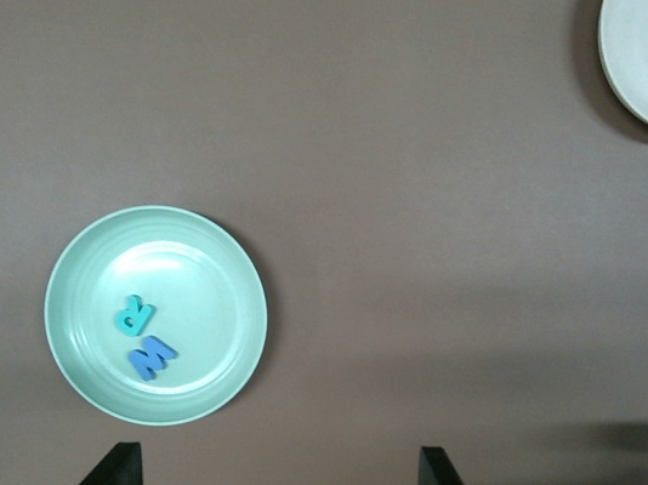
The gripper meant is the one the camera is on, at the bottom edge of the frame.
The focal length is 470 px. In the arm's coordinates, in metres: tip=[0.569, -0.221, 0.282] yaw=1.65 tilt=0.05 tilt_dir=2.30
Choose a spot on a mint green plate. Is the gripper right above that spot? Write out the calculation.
Mint green plate: at (159, 255)
Spot straight below the gripper: (289, 338)
Gap right in the picture ≈ -0.119 m
Gap up in the picture ≈ 0.082 m
Picture right, in the arm's axes = (cos(yaw), sin(yaw)) = (cos(1.65), sin(1.65)) = (-0.079, 0.997)
Picture up, in the arm's axes = (-sin(yaw), cos(yaw)) = (-0.997, -0.079)
Move = gap right × picture right + gap up × picture up = -0.119 × (-0.079, 0.997) + 0.082 × (-0.997, -0.079) = (-0.072, -0.125) m
Goal = tip + move = (0.569, -0.221) + (-0.072, -0.125) = (0.497, -0.346) m
Length of the move = √((-0.072)² + (-0.125)²) = 0.144 m
Lined up (within 0.02 m)? 0.144 ≥ 0.02, so no
